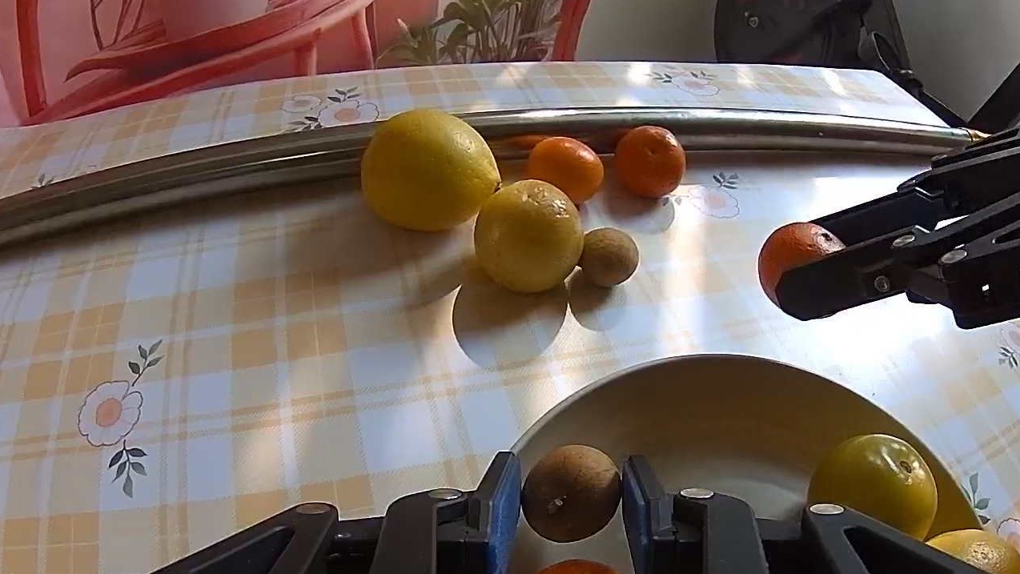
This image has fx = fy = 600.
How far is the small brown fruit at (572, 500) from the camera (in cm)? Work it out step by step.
Actual span ≈ 2.5 cm
Edge pixels: (572, 444), (572, 542)
Apparent span = 542 − 444 = 98 px
Distance = focal length × actual span ÷ apparent span = 600 × 2.5 ÷ 98 = 15.3 cm
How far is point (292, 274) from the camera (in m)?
0.245
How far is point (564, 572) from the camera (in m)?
0.148
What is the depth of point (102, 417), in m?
0.180
